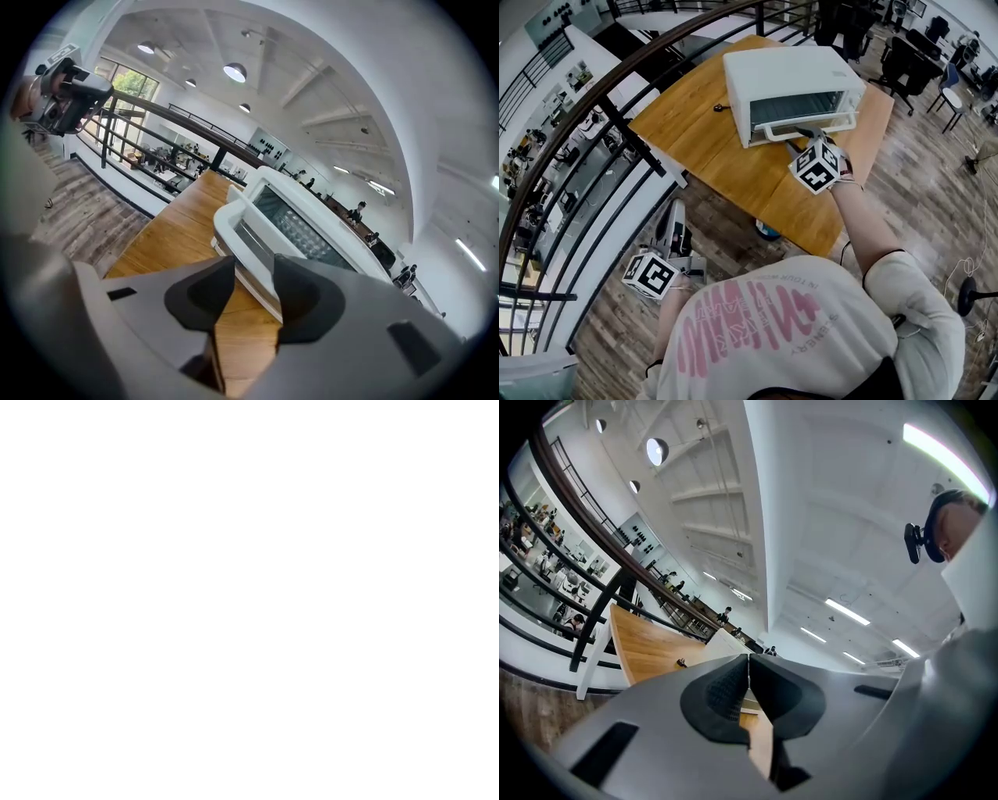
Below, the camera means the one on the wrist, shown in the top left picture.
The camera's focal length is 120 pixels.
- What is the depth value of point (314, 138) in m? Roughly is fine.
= 5.2
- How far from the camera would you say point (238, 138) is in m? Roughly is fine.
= 5.6
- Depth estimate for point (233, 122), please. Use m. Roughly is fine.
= 5.2
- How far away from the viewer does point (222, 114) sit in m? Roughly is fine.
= 4.9
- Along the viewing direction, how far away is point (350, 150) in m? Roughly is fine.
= 3.6
